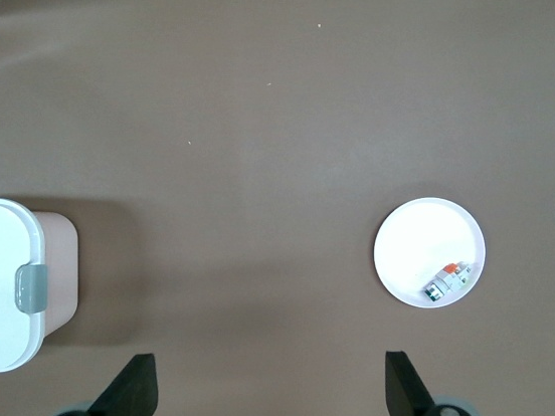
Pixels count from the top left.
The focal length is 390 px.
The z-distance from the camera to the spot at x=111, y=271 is 0.688 m.
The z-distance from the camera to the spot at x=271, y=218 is 0.666 m.
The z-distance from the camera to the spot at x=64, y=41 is 0.687 m.
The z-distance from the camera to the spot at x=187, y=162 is 0.675 m.
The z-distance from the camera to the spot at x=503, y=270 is 0.638 m.
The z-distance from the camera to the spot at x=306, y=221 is 0.662 m.
